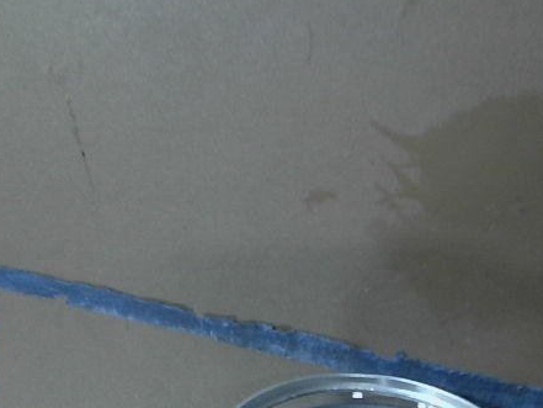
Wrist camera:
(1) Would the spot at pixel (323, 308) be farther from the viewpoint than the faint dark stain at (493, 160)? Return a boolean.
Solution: True
